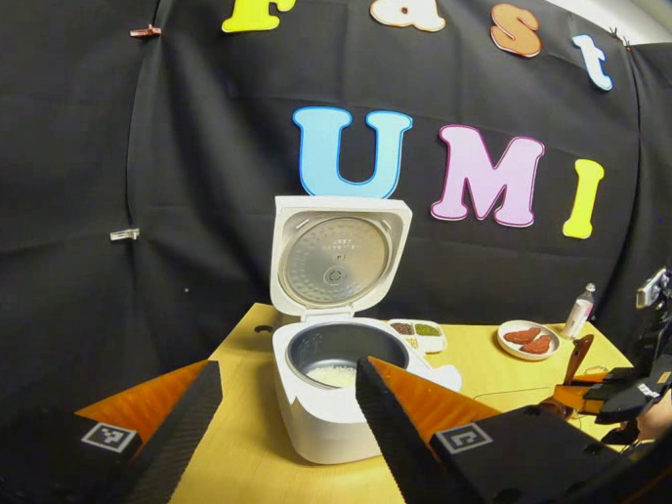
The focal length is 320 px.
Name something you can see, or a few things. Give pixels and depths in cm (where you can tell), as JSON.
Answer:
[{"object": "white rice cooker", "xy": [332, 412], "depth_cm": 32.7}, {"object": "spoon", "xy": [576, 358]}]

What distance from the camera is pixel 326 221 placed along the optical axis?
0.480 m

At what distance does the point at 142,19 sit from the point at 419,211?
1.122 metres

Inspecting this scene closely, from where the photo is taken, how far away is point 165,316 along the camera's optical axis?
933mm

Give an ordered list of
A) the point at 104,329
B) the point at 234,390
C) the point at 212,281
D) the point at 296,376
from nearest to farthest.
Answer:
the point at 296,376 → the point at 234,390 → the point at 104,329 → the point at 212,281

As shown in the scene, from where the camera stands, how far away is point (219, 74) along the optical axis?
28.27 inches

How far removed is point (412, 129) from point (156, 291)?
97.3cm

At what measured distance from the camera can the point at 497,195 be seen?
84.0 cm

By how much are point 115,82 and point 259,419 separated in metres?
1.016

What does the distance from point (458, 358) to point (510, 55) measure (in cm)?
101.7

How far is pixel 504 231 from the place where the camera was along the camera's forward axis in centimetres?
87.2

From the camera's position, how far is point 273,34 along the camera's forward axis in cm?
68.3

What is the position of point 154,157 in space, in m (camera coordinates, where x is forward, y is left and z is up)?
(0.776, 0.536, 0.315)

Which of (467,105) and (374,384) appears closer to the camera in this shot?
(374,384)

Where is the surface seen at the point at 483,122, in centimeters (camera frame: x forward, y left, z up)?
(77.2, -45.3, 40.9)

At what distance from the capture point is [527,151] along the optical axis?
31.03 inches

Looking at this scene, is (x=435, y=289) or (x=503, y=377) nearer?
(x=503, y=377)

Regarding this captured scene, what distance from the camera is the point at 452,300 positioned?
934mm
